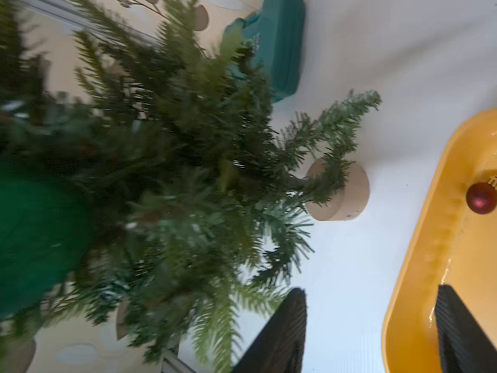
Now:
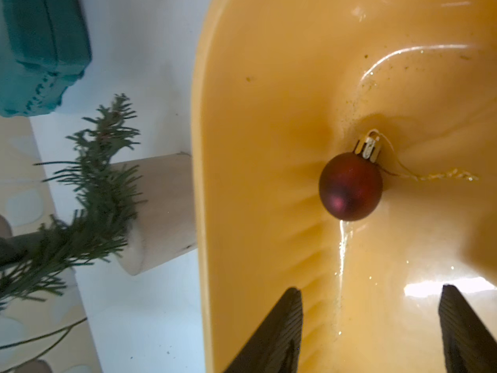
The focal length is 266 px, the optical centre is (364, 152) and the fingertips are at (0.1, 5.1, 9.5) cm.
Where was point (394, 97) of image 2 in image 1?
out of view
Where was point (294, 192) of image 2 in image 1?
[454, 194]
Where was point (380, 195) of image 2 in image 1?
[496, 205]
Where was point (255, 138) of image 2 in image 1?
[454, 164]
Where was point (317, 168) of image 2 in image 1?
[463, 186]
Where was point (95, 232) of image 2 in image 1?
[325, 189]
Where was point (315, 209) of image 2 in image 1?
[457, 206]
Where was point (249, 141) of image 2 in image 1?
[452, 165]
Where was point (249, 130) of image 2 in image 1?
[454, 160]
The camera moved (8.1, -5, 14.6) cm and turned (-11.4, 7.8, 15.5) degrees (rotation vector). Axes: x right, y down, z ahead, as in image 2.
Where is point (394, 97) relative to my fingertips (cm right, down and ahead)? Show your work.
Same point in image 1: out of view, so can't triangulate
Depth by eye ~ 11.5 cm
Right of the camera ~ 1.3 cm
Down from the camera ~ -2.2 cm
From the fingertips = (right, down, depth) - fingertips = (1.3, -2.2, 11.5) - (0.1, 5.1, 9.5) = (1.2, -7.3, 2.0) cm
Between the fingers? no
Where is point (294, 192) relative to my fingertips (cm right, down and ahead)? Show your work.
Same point in image 1: (454, 194)
Lens distortion: small
With the camera's turn undone = (454, 194) rotated by (11.4, -7.8, -15.5) degrees = (416, 121)
Disparity in x = 416 - 294 = 122 px
Pixels from centre = 416 - 364 = 52 px
Depth = (focal length * move right - pixels from centre * move ahead) / disparity = (266 * 8.1 - 52 * 14.6) / 122 = (2154.6 - 759.2) / 122 = 1395.4 / 122 = 11.4 cm
Right of the camera = (x - centre x) * depth / focal length = (294 - 364) * 11.4 / 266 = -3.0 cm
Down from the camera = (y - centre y) * depth / focal length = (192 - 152) * 11.4 / 266 = 1.7 cm
From the fingertips = (right, down, depth) - fingertips = (-3.0, 1.7, 11.4) - (0.1, 5.1, 9.5) = (-3.1, -3.4, 1.9) cm
Between the fingers? no
